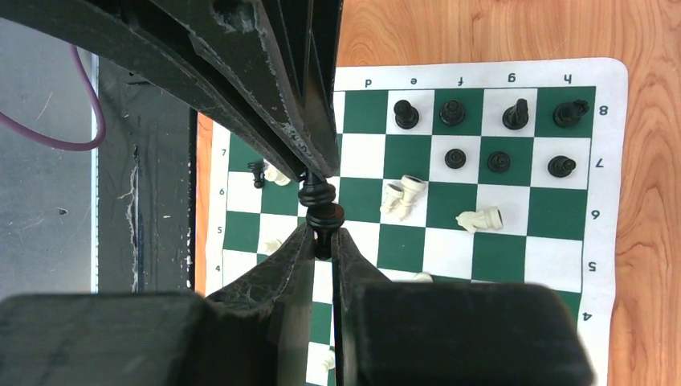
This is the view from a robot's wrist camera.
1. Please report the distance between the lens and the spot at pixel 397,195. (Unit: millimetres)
~271 mm
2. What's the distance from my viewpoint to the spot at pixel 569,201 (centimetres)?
~24.8 cm
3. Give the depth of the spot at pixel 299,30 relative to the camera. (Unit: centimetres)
~9.7 cm
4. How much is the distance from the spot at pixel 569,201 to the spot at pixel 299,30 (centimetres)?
~24.1 cm
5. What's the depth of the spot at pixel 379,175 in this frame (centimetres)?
~28.7 cm
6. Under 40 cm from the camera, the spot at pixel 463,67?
yep
